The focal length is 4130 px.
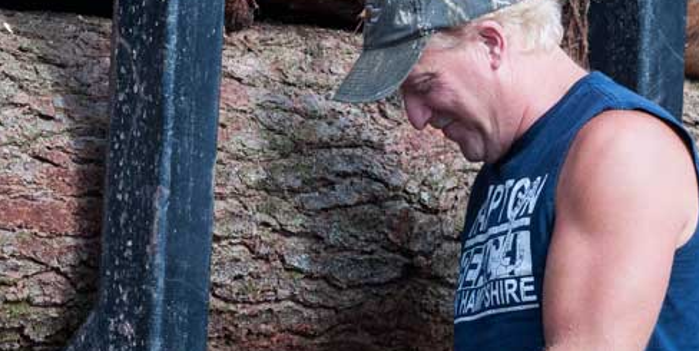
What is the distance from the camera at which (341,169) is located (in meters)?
6.44

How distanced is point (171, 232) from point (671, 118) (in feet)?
2.38

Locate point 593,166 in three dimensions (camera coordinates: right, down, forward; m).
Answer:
(0.33, -0.01, 5.60)

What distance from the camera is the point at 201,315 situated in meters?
5.61

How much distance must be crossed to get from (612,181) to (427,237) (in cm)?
108

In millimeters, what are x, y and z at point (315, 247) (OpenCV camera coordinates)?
(-52, 110, 6344)

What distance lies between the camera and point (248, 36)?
258 inches

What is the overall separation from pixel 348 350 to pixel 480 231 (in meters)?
0.56

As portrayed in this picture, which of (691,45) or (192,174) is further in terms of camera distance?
(691,45)

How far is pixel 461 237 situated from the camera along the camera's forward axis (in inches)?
257

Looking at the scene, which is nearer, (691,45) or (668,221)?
(668,221)

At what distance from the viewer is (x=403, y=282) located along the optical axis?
656 centimetres

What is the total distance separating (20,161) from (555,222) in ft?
2.49

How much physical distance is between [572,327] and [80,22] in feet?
3.79

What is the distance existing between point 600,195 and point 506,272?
357mm

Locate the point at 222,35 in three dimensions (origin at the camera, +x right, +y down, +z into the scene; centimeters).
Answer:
(-18, -20, 580)

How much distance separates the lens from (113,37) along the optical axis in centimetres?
575

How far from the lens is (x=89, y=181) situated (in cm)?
591

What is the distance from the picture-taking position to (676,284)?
5822 millimetres

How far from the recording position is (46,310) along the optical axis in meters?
5.90
